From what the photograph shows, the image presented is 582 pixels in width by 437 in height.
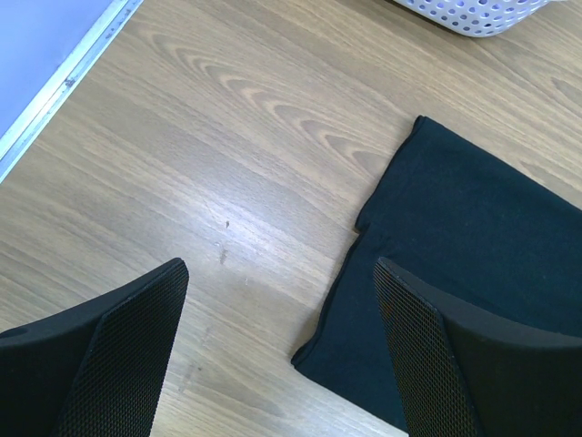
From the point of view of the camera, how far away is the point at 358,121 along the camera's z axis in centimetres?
31.2

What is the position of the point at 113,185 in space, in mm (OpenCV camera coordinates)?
(-142, -30, 278)

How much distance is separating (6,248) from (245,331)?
188mm

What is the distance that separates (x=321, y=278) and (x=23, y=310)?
0.224m

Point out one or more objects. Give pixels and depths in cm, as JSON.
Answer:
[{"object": "wooden tabletop", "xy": [227, 164], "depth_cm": 29.2}]

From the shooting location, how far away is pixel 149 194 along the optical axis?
0.922 ft

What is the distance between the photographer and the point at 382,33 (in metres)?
0.327

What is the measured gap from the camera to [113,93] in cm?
28.8

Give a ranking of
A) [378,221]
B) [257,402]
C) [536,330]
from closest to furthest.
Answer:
[536,330] → [257,402] → [378,221]

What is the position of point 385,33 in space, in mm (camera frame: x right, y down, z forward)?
(85, -176, 327)

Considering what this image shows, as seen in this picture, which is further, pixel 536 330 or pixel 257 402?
pixel 257 402

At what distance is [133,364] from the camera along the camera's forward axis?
0.103 m

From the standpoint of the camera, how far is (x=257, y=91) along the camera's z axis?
30.4 centimetres

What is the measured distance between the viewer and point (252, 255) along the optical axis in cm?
28.5

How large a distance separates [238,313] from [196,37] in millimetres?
234

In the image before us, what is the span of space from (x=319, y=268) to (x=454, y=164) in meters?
0.153

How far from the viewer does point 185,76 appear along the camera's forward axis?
0.976 ft

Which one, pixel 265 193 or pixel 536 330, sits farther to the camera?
pixel 265 193
